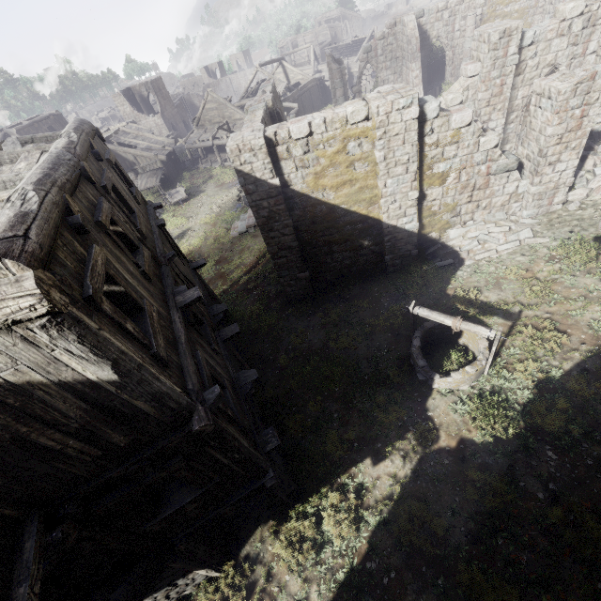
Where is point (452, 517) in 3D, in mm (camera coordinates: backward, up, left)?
(-6309, -4564, -3184)

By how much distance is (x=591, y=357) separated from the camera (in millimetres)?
7426

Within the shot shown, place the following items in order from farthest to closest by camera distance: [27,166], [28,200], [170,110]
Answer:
[170,110] → [27,166] → [28,200]

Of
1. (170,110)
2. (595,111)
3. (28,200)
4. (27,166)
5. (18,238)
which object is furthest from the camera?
(170,110)

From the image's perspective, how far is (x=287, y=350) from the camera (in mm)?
12656

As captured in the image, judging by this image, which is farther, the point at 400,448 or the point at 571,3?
the point at 571,3

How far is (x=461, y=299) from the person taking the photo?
10.3 meters

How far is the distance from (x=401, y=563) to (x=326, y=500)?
1998 millimetres

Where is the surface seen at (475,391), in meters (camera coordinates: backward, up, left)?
(-8.04, -2.42, -4.69)

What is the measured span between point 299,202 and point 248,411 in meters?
7.65

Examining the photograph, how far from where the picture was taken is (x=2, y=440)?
10.5 ft

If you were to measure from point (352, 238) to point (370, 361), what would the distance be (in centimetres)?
503

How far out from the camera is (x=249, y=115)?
11836mm

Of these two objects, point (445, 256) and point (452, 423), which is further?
point (445, 256)

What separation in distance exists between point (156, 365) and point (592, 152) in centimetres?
1710

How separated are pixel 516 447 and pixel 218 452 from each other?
21.4ft

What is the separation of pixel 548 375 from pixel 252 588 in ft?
28.2

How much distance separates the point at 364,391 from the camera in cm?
966

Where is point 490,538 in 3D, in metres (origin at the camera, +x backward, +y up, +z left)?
(-5.80, -4.60, -3.67)

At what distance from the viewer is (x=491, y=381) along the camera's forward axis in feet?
26.5

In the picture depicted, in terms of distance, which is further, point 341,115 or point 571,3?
point 571,3

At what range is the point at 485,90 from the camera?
42.4ft

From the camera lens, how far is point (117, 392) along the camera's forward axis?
350cm
